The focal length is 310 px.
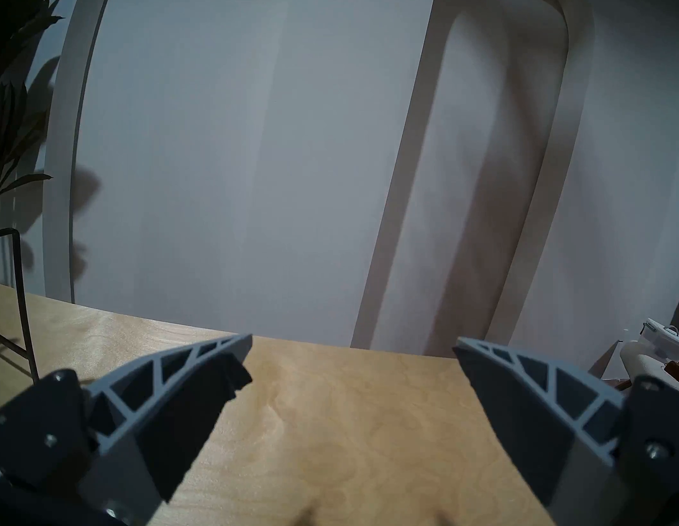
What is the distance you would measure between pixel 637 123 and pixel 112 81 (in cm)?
240.6

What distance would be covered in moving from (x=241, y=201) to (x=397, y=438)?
46.98 inches

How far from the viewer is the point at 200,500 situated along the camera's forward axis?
18.3 centimetres

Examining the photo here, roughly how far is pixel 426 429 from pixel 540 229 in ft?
4.64

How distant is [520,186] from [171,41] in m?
1.68

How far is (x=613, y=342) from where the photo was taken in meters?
1.58

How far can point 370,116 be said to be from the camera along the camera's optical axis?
3.548 feet

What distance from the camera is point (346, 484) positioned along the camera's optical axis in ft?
0.72

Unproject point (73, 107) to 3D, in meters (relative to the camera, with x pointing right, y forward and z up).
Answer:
(-1.062, 1.040, 0.607)

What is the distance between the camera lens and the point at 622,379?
1.69 m

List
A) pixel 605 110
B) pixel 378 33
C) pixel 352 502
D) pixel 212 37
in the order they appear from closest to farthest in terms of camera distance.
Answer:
pixel 352 502
pixel 378 33
pixel 212 37
pixel 605 110

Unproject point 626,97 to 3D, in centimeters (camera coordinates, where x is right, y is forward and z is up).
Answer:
(137.9, 116.1, 79.1)

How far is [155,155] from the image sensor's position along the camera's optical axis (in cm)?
119.8

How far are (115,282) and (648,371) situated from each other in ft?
8.50

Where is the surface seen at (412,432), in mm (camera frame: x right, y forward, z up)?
(67, 283, -160)

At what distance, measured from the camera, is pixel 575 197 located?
1.28 metres

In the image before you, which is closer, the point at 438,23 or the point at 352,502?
the point at 352,502

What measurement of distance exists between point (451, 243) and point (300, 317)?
0.80m

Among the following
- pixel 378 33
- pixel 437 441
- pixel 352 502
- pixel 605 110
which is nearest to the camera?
pixel 352 502

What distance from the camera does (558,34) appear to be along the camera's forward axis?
1.22m

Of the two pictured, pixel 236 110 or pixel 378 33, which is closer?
pixel 378 33

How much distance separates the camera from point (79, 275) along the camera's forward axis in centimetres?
130.4
